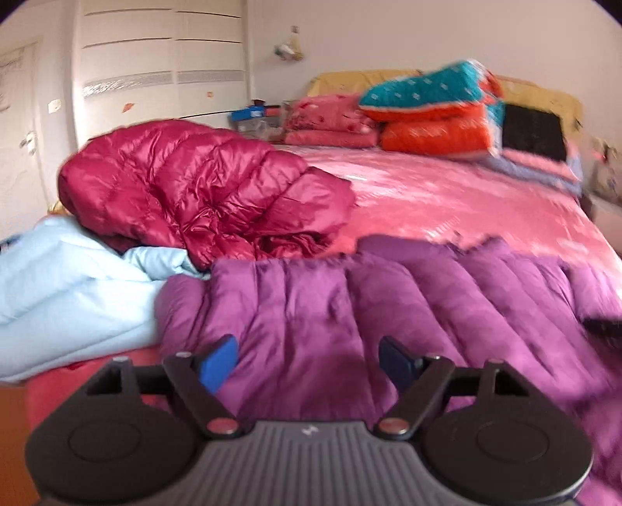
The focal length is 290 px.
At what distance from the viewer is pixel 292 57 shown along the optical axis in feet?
5.881

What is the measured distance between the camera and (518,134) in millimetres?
941

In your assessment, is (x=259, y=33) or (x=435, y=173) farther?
(x=259, y=33)

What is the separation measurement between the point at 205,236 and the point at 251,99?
2481mm

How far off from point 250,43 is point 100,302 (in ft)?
8.984

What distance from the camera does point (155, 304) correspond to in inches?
8.11

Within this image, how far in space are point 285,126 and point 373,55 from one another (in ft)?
2.612

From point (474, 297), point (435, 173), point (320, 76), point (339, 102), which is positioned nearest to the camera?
point (474, 297)

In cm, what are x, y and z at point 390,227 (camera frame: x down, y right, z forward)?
(-7.4, 12.3, 43.3)

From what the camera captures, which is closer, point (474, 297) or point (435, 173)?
point (474, 297)

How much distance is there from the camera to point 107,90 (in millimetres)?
1303

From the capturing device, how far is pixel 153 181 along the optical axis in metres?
0.268

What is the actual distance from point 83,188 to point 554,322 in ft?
1.275

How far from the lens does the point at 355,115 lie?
129.0 cm

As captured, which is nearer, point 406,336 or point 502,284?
point 406,336

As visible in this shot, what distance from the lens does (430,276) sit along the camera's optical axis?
0.202 meters

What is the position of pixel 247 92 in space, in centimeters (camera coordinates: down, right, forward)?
(-160.5, -55.0, 216.9)

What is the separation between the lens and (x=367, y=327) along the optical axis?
166 millimetres

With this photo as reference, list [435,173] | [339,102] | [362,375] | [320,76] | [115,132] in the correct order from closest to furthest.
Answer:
1. [362,375]
2. [115,132]
3. [435,173]
4. [339,102]
5. [320,76]

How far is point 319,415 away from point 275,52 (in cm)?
242.5

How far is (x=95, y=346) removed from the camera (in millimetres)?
184

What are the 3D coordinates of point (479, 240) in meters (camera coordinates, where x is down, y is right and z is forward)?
(-0.056, 0.268, 0.408)

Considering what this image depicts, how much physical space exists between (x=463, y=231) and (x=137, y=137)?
0.490 metres
